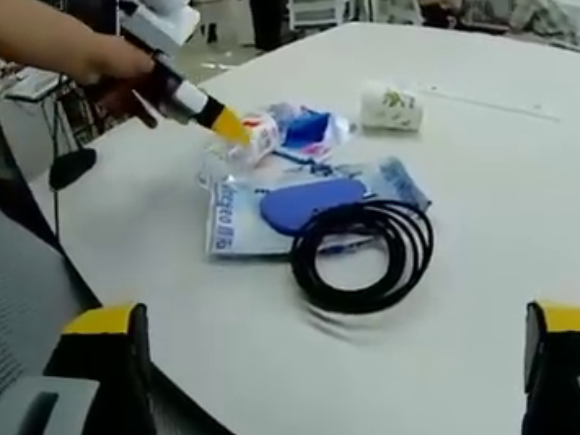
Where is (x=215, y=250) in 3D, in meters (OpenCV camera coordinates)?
(-0.068, 0.031, 0.313)

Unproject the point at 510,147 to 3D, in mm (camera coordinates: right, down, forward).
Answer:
(295, -86, 387)

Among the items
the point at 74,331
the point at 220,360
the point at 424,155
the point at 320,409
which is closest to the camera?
the point at 74,331

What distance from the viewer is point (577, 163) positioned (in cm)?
33.1

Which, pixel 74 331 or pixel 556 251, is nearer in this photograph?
pixel 74 331

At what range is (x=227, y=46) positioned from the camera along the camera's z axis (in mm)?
4390

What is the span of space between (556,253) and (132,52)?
17.81 inches

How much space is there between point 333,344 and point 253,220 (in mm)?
157

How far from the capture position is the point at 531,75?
1.871 feet

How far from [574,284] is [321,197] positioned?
10.30 inches

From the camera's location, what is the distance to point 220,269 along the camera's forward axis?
31.4 cm

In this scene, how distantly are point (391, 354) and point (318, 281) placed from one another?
0.083 m

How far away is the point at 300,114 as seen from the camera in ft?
1.511

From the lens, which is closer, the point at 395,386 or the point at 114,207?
the point at 395,386

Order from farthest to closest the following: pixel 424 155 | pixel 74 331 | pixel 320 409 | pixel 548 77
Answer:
pixel 548 77 → pixel 424 155 → pixel 320 409 → pixel 74 331

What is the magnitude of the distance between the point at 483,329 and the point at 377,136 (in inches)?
12.35

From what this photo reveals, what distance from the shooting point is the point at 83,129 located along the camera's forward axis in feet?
5.974

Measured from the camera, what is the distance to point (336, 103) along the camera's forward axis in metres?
0.560

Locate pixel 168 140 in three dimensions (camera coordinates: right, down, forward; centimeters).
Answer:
(-20.5, -12.0, 53.9)

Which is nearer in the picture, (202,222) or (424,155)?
(202,222)

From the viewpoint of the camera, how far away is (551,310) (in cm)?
8.1

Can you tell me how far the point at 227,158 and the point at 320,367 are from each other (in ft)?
1.018

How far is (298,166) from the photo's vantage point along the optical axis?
1.367 ft
